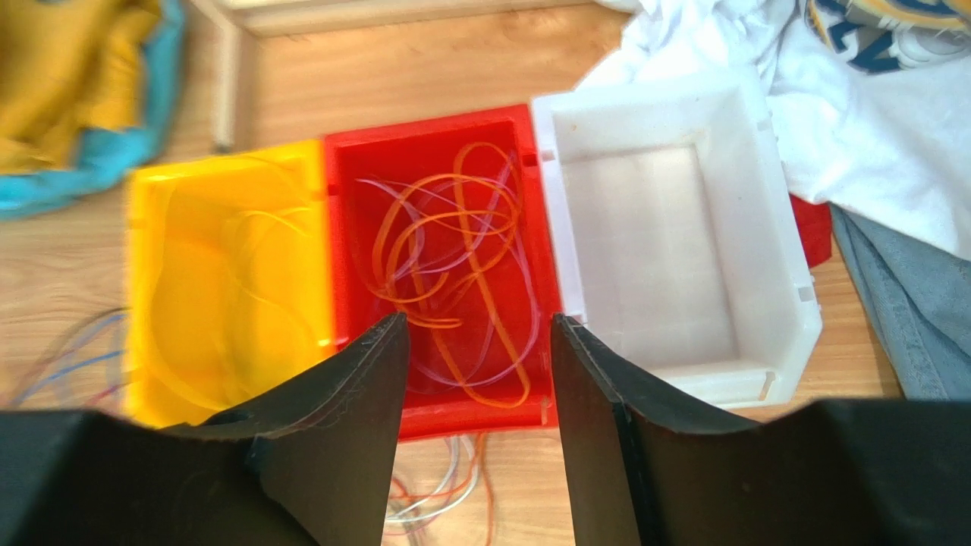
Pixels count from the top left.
How far does the hand need to go straight ahead to be even with the white bin near [683, 271], in centimeters? No need to be exact.

Around 12 centimeters.

Give the lateral move that would center the gripper on the yellow bin near [230, 290]. Answer in centimeters. No need to be exact.

18 centimeters to the left.

Is it a move to the right to line the TCP up with the blue cloth near [39, 192]?

Nope.

How far are you from the yellow cloth near [72, 40]? Measure from the fingertips. Answer in centimeters. No need to be exact.

Around 38 centimeters.

which way to nudge the arm for the white bin near [683, 271], left or right

Right.

